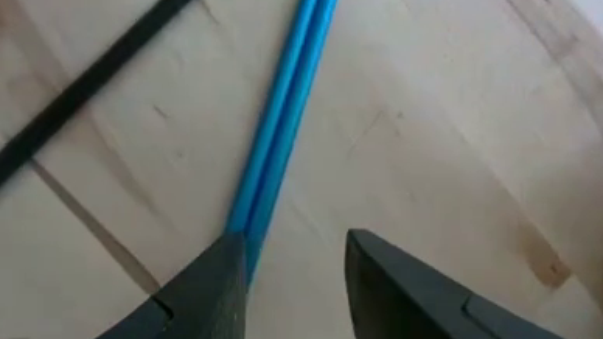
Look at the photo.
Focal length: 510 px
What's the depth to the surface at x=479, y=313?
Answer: 7.3 centimetres
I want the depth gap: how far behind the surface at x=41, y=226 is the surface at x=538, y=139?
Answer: 3.2 centimetres
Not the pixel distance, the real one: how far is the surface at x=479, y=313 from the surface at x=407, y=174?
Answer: 6.5 centimetres
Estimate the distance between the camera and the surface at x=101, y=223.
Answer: 11.6 centimetres
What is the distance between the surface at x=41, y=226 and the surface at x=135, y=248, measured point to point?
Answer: 2.2 centimetres
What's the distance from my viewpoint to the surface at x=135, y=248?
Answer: 11.8 centimetres
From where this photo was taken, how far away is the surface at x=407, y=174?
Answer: 13.5 centimetres
